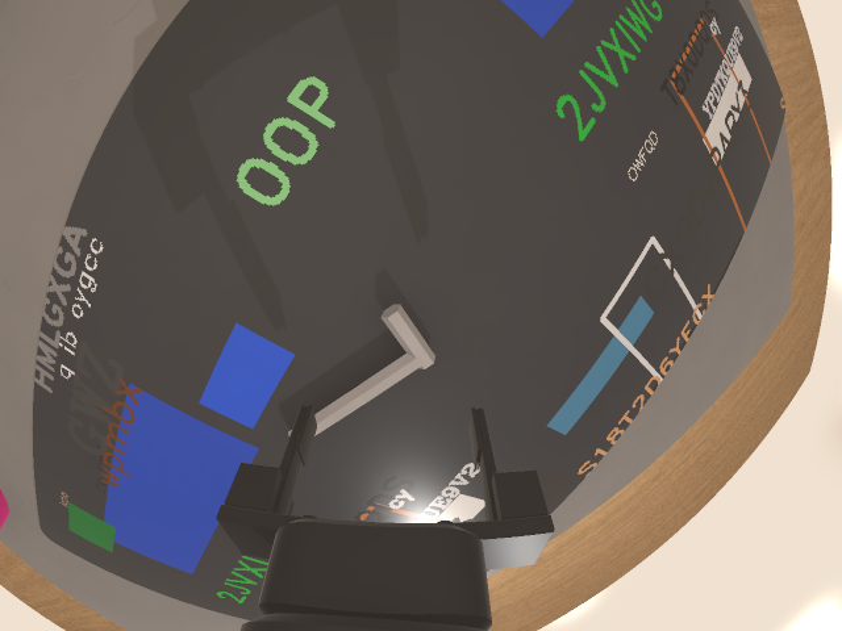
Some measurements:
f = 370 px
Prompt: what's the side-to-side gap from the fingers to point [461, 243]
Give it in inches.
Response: right 1.2 inches

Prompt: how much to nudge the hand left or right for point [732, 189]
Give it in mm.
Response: right 244 millimeters

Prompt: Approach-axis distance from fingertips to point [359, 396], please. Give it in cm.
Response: 1.6 centimeters

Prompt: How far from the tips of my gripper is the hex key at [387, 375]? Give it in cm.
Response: 2.2 centimeters

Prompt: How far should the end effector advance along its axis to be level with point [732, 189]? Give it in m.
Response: 0.106 meters

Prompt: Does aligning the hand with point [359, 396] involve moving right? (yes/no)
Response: no

